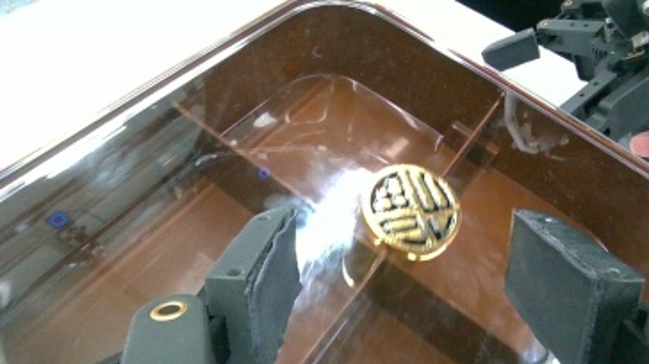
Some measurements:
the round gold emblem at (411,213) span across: 32 mm
